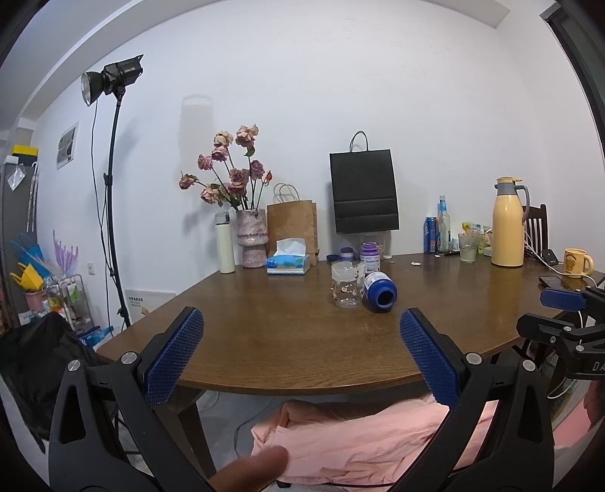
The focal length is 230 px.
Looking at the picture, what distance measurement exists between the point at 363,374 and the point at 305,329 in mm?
156

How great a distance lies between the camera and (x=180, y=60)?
37.61 inches

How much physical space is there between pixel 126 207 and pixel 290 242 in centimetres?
101.4

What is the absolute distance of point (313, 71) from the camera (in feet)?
3.079

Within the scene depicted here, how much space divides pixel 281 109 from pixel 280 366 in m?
1.046

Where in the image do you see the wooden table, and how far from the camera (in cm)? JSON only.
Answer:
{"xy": [287, 341], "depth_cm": 35.3}

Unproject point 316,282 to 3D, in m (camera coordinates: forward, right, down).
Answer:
(0.674, 0.046, 0.123)

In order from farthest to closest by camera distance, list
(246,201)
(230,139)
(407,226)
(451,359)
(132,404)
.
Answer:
1. (407,226)
2. (246,201)
3. (230,139)
4. (451,359)
5. (132,404)

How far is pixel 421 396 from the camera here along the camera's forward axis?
0.271 metres

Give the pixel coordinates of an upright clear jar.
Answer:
[347, 285]

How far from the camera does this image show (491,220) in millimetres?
960

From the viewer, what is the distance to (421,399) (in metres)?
0.260

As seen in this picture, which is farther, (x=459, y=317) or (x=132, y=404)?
(x=459, y=317)

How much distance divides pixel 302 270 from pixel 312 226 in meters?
0.223

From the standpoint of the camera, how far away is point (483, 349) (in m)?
0.228

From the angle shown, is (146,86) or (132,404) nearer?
(132,404)

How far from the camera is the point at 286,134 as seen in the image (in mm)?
981

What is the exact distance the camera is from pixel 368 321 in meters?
0.399

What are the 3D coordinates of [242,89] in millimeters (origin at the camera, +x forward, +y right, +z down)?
(967, -296, -758)

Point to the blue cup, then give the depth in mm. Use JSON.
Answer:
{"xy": [379, 292], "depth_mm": 419}
